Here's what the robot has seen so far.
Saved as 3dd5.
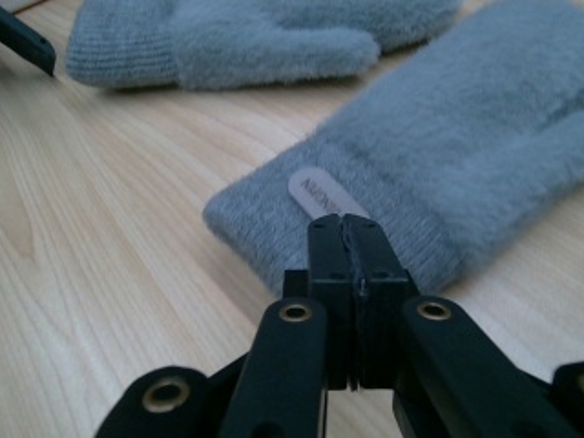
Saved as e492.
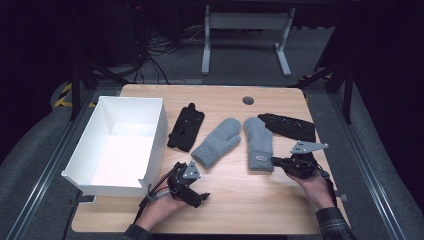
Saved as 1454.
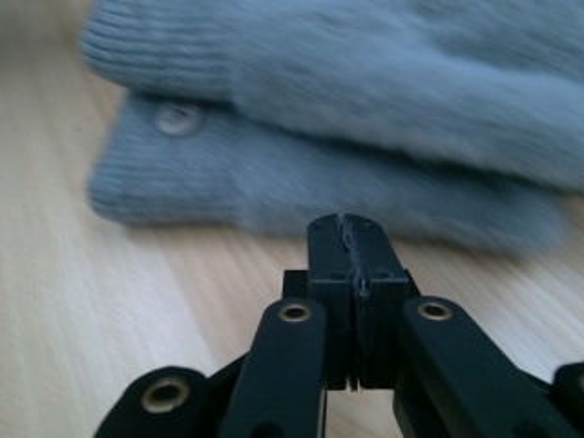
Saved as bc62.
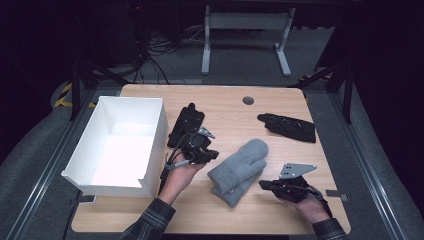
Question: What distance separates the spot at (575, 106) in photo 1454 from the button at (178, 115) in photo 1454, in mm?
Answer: 136

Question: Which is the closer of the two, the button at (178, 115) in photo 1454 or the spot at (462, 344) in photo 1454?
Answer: spot at (462, 344) in photo 1454

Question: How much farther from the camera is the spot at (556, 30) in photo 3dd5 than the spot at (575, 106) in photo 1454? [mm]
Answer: 61

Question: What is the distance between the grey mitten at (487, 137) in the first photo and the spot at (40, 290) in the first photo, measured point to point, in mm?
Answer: 199

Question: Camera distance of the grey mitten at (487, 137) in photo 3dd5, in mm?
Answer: 155

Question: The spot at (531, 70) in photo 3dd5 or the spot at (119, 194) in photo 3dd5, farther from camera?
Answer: spot at (119, 194) in photo 3dd5

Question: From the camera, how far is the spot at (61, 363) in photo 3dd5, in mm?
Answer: 156

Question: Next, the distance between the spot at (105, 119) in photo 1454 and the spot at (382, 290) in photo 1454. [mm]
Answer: 187

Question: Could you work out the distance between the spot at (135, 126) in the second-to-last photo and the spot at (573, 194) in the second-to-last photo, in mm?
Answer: 172

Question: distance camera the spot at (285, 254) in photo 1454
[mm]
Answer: 151

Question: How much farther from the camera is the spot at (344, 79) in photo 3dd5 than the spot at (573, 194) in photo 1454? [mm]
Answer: 84

